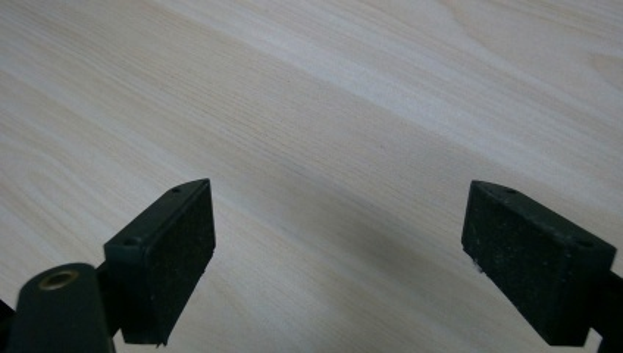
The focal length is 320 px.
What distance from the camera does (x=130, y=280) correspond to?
2.53 inches

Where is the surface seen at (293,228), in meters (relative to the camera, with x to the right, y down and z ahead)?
(-0.009, 0.026, 0.157)

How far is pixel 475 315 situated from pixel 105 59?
0.241 m

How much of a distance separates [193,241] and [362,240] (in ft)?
0.288

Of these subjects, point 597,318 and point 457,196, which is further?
point 457,196

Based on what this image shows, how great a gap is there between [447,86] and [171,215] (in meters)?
0.140

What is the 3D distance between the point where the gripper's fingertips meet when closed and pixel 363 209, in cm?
4.5

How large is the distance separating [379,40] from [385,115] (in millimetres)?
41

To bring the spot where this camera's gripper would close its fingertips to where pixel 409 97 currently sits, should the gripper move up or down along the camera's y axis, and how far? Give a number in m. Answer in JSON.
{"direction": "up", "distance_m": 0.046}

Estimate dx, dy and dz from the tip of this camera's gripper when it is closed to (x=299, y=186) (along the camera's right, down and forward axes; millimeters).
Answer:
(-15, -2, 47)

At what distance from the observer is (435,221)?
0.147m

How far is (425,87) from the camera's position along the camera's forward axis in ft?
0.520

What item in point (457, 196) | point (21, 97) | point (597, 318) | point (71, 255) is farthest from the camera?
point (21, 97)

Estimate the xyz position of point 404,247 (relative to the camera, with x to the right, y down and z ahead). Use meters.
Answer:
(0.043, 0.033, 0.147)

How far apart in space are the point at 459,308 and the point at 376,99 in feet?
0.342

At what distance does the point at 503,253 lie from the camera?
0.083 m

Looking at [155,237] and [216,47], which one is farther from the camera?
[216,47]

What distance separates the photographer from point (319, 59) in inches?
6.67

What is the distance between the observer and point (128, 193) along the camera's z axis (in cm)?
17.4

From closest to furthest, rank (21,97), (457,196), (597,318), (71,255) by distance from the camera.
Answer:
(597,318)
(457,196)
(71,255)
(21,97)

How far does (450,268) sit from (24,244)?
0.227 meters

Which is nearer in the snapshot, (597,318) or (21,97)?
(597,318)

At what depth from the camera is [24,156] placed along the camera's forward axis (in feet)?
0.617

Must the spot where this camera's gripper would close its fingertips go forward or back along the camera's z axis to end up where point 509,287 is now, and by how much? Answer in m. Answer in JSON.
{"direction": "back", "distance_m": 0.031}

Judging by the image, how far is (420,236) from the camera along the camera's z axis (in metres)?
0.147

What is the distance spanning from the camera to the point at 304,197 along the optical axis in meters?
0.158

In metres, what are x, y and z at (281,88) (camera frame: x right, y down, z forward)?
(-0.016, -0.046, 0.170)
